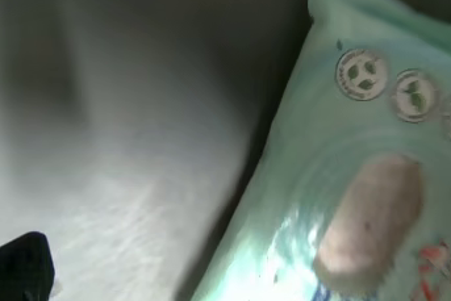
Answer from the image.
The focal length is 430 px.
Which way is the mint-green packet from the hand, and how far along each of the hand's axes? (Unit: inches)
Roughly 1.8 inches right, 0.7 inches up and 1.4 inches forward.

